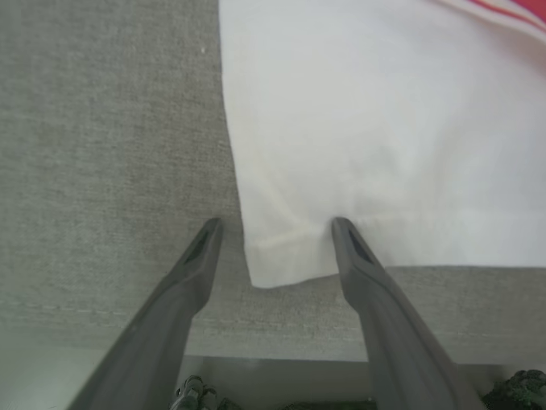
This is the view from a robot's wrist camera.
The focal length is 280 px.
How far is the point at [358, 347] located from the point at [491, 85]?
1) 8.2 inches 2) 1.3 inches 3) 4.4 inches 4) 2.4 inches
3

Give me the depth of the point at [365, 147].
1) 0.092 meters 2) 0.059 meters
1

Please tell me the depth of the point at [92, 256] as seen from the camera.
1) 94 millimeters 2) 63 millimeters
1

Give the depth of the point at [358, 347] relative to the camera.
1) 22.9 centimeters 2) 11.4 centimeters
2

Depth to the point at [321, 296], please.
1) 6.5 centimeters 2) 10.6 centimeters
2

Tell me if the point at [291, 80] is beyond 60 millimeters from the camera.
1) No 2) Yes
2

